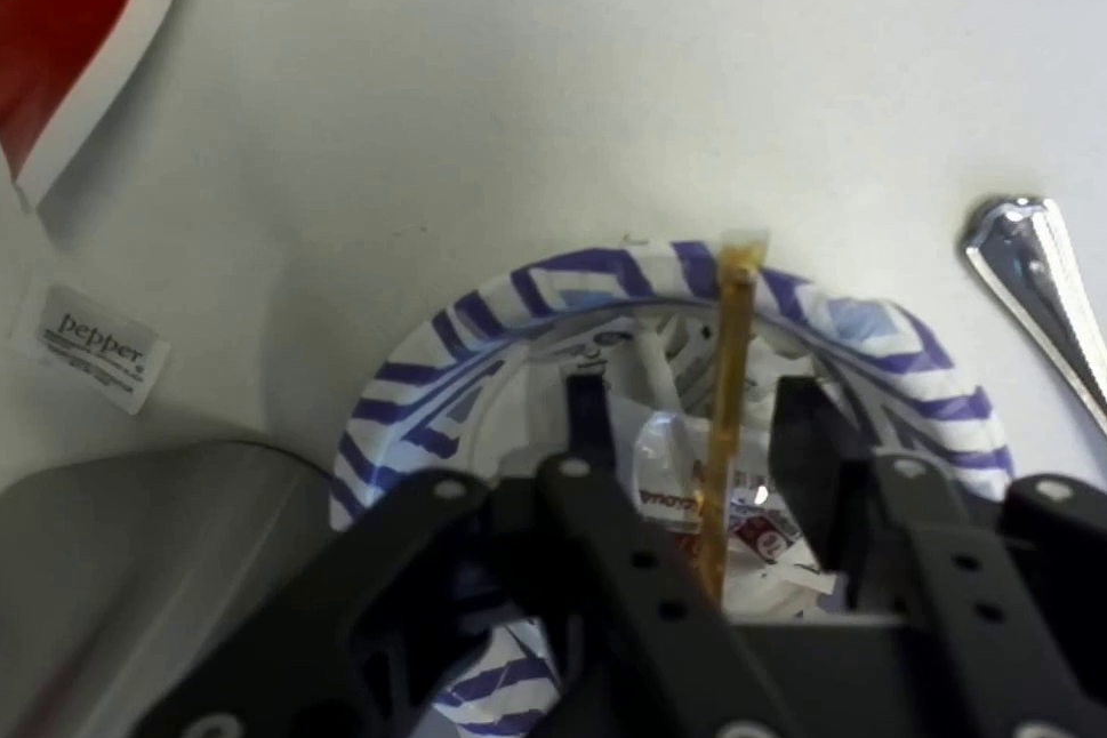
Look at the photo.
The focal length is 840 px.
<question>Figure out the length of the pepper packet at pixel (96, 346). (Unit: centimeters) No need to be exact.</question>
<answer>4 cm</answer>
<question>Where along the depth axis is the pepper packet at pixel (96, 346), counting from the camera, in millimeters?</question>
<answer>217 mm</answer>
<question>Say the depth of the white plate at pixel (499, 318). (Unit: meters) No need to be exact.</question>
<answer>0.16 m</answer>
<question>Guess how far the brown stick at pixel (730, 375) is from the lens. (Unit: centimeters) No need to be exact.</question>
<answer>16 cm</answer>
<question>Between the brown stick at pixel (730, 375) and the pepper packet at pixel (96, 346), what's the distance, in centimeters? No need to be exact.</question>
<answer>16 cm</answer>
